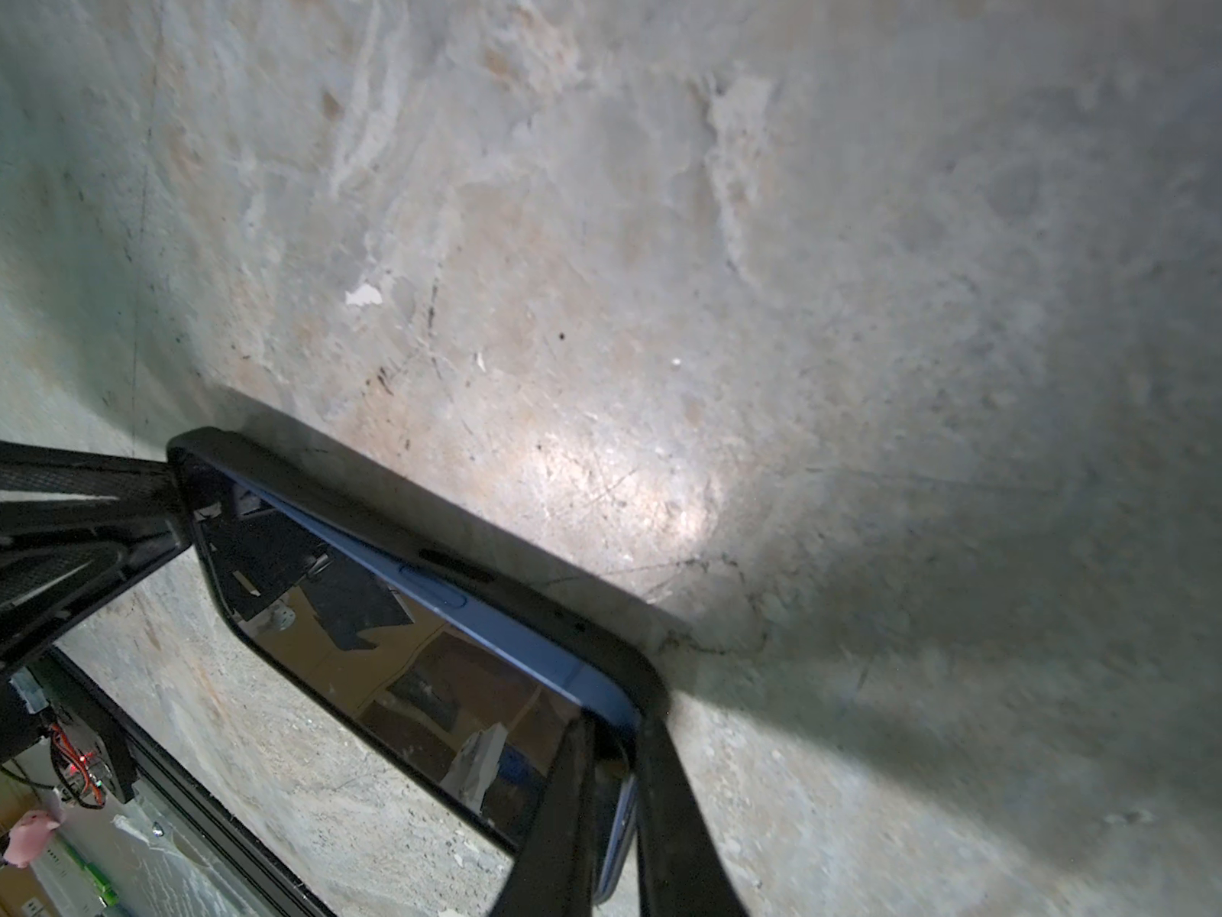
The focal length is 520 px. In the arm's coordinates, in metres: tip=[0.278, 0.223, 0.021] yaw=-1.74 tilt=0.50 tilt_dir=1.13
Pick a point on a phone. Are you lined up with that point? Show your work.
Phone: pixel (431, 651)
Spot straight below the gripper: (641, 683)
Error right in the image ≈ -0.052 m
Error up in the image ≈ -0.005 m (measured in the arm's xy plane; from this camera angle, the point appears above the landing spot)
Image right, in the arm's axes = (cos(yaw), sin(yaw)) = (cos(-1.74), sin(-1.74)) = (-0.168, -0.986)
Image up, in the arm's axes = (-sin(yaw), cos(yaw)) = (0.986, -0.168)
Move = error right × image right + error up × image up = -0.052 × (-0.168, -0.986) + (-0.005) × (0.986, -0.168) = (0.004, 0.052) m
Target = tip + move = (0.278, 0.223) + (0.004, 0.052) = (0.282, 0.275) m
Distance to move = √(0.004² + 0.052²) = 0.052 m
Lined up (within 0.02 m)? 0.052 ≥ 0.02, so no
